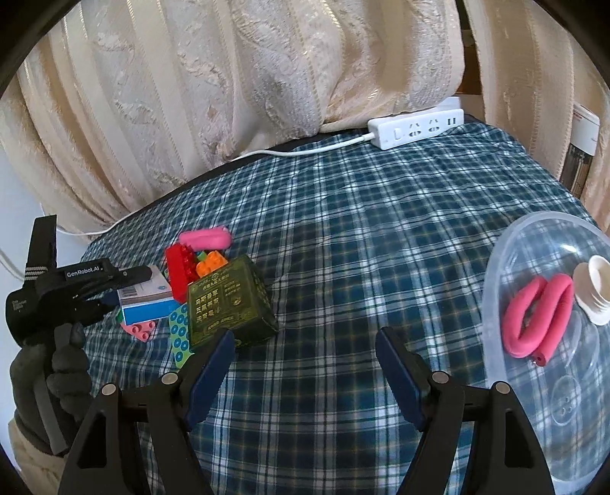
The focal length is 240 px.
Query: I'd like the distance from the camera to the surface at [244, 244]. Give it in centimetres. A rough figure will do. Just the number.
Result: 26
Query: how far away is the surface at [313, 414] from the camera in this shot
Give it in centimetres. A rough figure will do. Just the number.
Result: 13
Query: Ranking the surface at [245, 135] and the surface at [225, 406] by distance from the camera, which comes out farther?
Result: surface at [245, 135]
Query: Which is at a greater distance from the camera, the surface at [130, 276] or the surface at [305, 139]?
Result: surface at [305, 139]
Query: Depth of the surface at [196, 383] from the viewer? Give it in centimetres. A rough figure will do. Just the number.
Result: 7
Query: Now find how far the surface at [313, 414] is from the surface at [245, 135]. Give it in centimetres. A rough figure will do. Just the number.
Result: 44
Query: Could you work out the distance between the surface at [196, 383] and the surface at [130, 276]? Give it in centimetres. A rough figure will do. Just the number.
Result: 19
